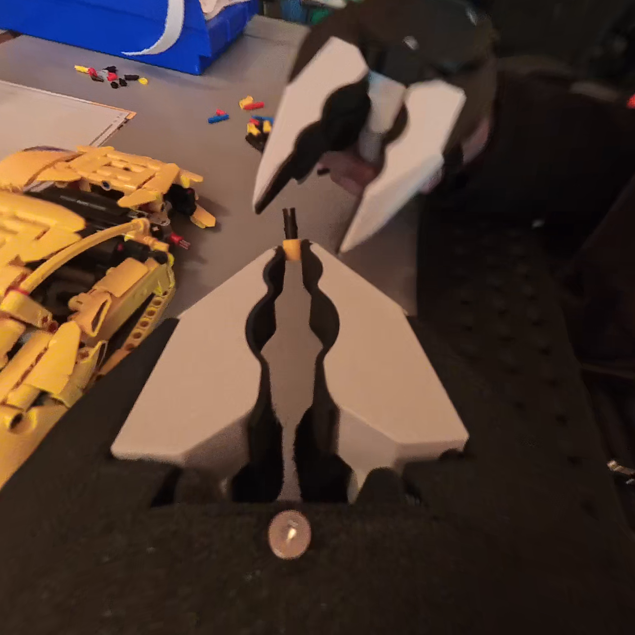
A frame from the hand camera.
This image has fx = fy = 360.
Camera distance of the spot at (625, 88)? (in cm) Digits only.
264.1

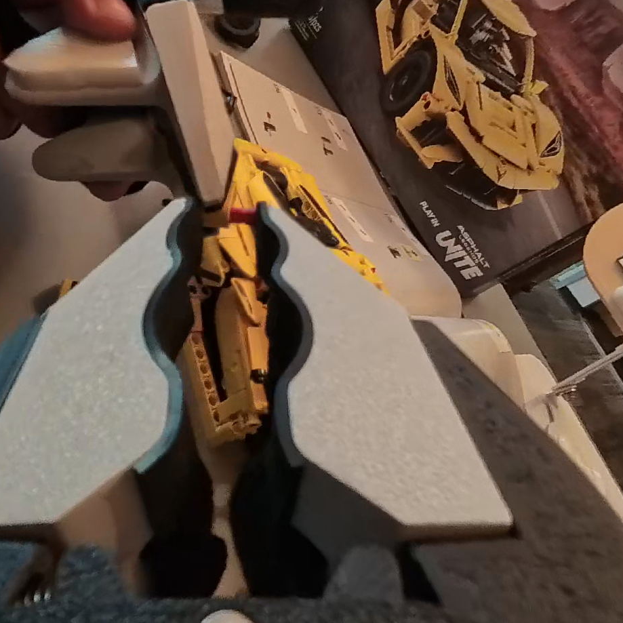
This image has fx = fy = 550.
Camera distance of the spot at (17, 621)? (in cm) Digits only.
5.0

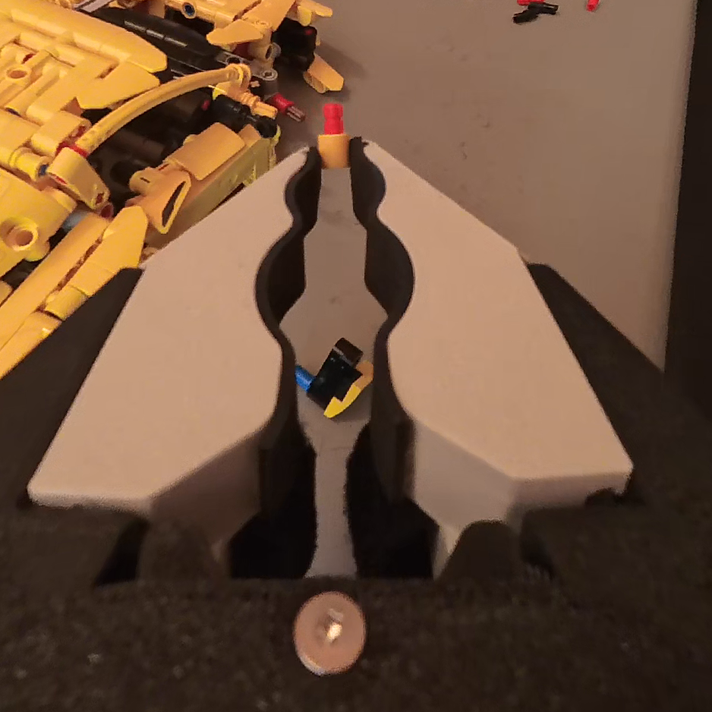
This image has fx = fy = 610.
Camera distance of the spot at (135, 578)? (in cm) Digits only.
6.7

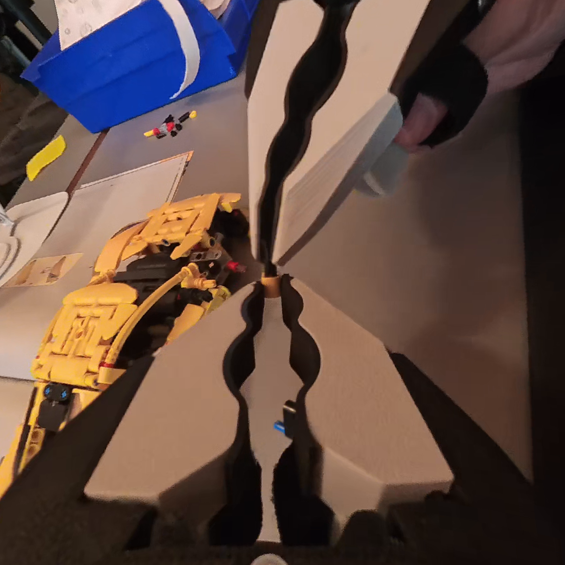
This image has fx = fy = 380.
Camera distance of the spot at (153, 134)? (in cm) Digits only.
47.9

